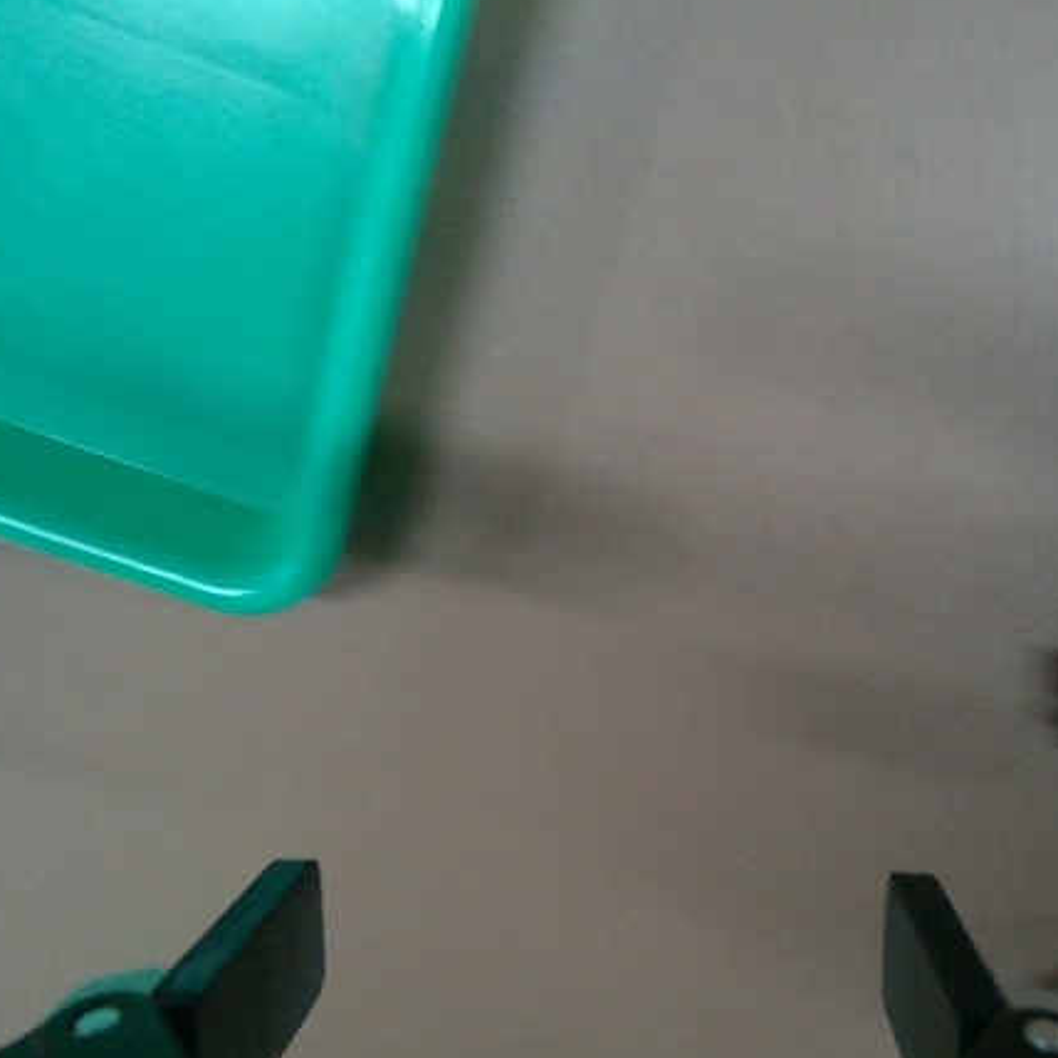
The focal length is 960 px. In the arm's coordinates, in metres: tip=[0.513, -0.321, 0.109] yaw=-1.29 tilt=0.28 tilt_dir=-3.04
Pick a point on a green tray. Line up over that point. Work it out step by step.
Green tray: pixel (149, 171)
Spot straight below the gripper: (648, 634)
Gap right in the picture ≈ -0.117 m
Gap up in the picture ≈ 0.126 m
Picture right, in the arm's axes = (cos(yaw), sin(yaw)) = (cos(-1.29), sin(-1.29)) = (0.277, -0.961)
Picture up, in the arm's axes = (-sin(yaw), cos(yaw)) = (0.961, 0.277)
Move = gap right * picture right + gap up * picture up = -0.117 * (0.277, -0.961) + 0.126 * (0.961, 0.277) = (0.089, 0.147) m
Target = tip + move = (0.513, -0.321) + (0.089, 0.147) = (0.602, -0.174) m
Distance to move = sqrt(0.089^2 + 0.147^2) = 0.172 m
Lined up already (within 0.02 m)? 0.172 >= 0.02, so no
